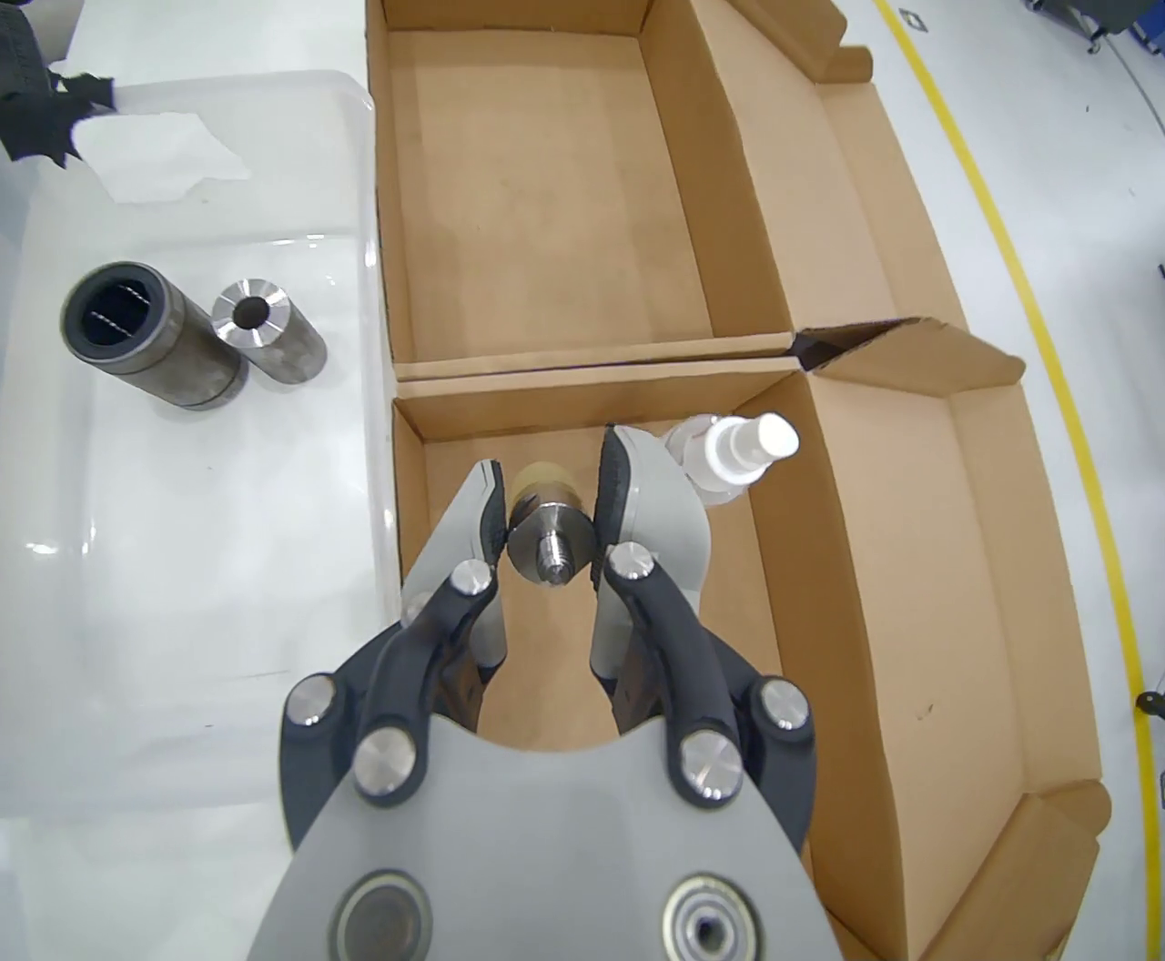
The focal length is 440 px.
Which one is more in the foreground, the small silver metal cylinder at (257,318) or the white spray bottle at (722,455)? white spray bottle
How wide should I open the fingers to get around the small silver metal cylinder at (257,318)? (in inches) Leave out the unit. 1.4
